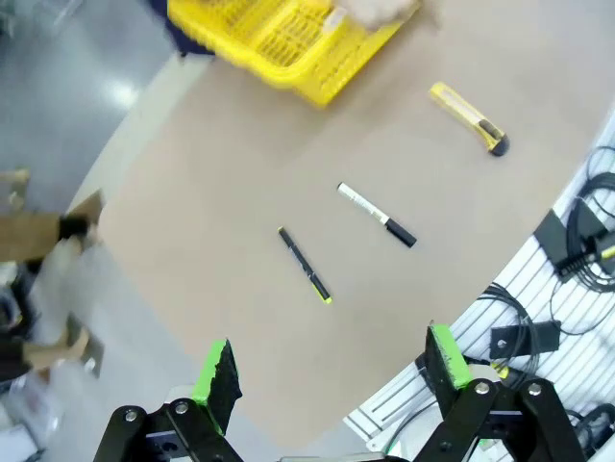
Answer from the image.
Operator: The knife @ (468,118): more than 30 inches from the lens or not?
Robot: No
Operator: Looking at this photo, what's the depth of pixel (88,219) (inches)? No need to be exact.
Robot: The camera is 67 inches from pixel (88,219).
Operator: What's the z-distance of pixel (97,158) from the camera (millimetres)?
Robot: Pixel (97,158) sits about 1789 millimetres away.
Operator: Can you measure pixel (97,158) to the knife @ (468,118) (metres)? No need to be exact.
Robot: The distance is about 2.02 metres.
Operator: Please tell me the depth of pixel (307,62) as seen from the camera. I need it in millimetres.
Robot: Its depth is about 331 millimetres.
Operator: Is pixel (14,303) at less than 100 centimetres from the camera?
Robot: No
